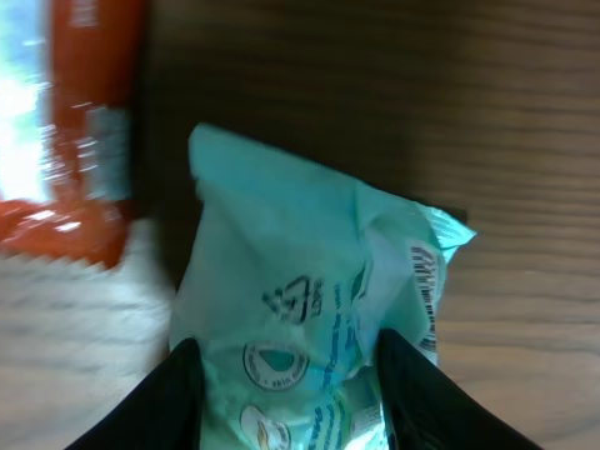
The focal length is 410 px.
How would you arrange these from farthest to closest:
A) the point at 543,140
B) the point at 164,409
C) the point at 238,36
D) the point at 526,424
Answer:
the point at 526,424, the point at 543,140, the point at 238,36, the point at 164,409

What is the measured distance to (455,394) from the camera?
0.217 ft

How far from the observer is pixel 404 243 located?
92 mm

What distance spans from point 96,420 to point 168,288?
2.00 inches

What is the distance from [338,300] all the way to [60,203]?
2.38 inches

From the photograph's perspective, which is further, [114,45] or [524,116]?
[524,116]

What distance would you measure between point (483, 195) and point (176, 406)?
0.095 metres

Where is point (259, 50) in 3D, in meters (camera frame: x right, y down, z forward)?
(-0.010, -0.041, 0.094)

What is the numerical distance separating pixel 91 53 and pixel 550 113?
0.113 metres

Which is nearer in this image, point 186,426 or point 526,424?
point 186,426

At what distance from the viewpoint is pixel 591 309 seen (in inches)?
5.42

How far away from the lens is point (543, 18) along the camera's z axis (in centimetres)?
10.2

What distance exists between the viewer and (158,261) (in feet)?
0.351

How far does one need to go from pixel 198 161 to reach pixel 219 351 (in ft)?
0.135

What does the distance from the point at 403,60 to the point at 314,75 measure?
0.073 feet

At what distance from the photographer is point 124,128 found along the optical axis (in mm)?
84

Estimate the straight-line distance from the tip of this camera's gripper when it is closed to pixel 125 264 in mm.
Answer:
49

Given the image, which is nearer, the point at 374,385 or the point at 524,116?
the point at 374,385

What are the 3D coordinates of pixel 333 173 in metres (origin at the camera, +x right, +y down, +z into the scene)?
(0.008, -0.012, 0.096)

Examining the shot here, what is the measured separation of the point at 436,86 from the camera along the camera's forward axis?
0.104 meters

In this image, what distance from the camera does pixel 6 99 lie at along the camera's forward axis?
0.070m

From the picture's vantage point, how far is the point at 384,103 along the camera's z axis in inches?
4.05

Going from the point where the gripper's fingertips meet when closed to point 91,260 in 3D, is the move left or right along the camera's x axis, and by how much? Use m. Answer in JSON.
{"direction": "left", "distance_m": 0.042}

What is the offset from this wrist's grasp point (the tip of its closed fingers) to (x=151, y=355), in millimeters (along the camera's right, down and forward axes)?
(-38, 4, 21)

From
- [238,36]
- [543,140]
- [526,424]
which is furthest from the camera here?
[526,424]

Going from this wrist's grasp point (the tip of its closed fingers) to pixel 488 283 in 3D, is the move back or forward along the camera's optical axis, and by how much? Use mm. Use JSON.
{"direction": "forward", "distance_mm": 32}

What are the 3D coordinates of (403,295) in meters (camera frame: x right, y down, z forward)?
(0.022, 0.015, 0.089)
